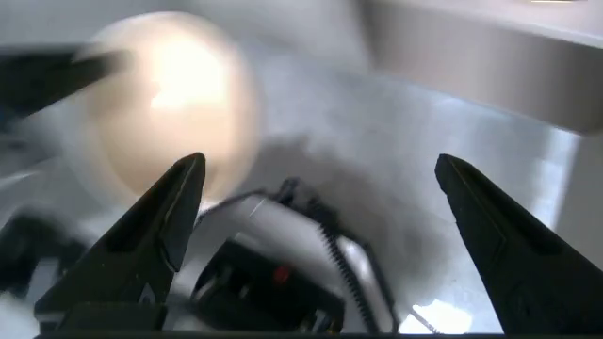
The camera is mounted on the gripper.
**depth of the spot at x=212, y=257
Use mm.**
649 millimetres

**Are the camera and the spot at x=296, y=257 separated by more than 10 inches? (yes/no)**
yes

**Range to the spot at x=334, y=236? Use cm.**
55.2 centimetres

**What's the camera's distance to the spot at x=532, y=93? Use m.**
0.547 metres

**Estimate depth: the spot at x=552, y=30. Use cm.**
32.4 centimetres

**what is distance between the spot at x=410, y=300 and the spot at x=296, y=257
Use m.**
0.349 metres

